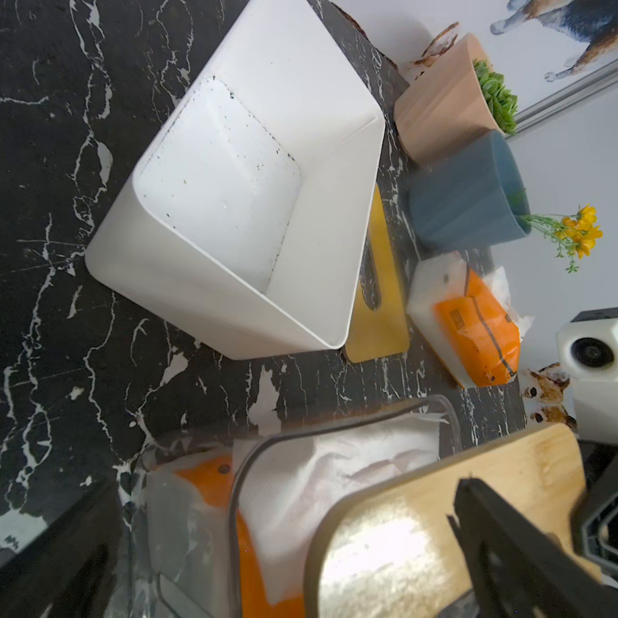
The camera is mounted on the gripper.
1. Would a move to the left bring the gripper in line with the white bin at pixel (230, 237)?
Yes
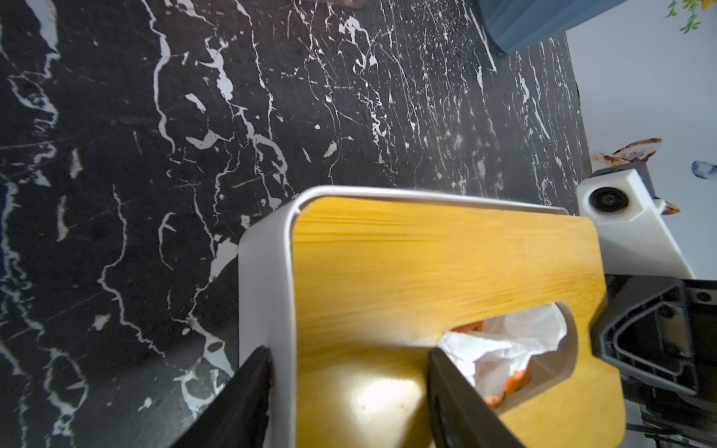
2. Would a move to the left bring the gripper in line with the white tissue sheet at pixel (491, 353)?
No
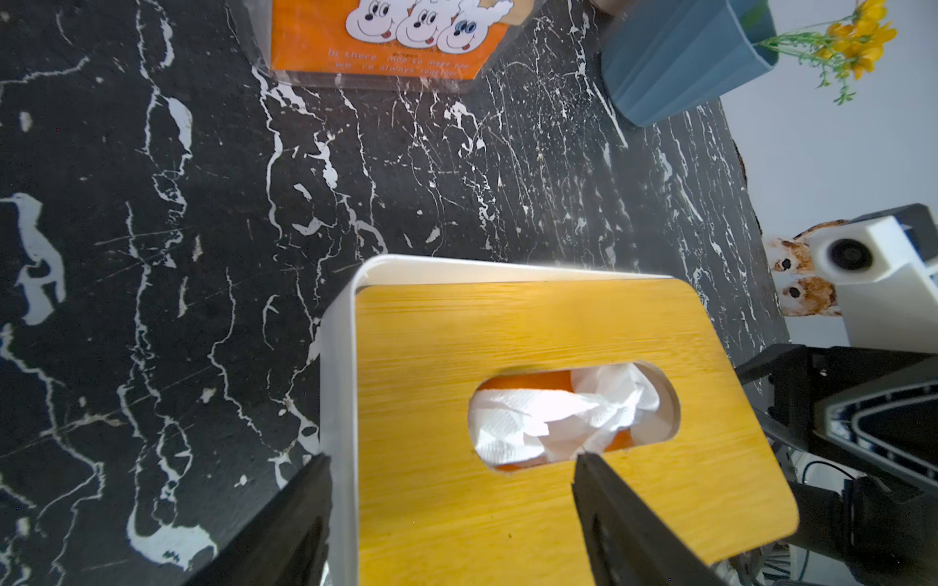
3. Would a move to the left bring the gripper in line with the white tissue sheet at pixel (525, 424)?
No
